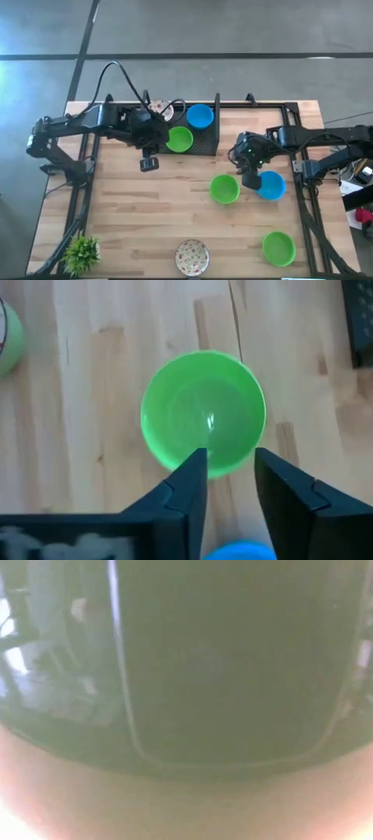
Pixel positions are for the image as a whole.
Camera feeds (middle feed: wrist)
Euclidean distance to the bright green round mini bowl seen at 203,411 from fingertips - 17 cm
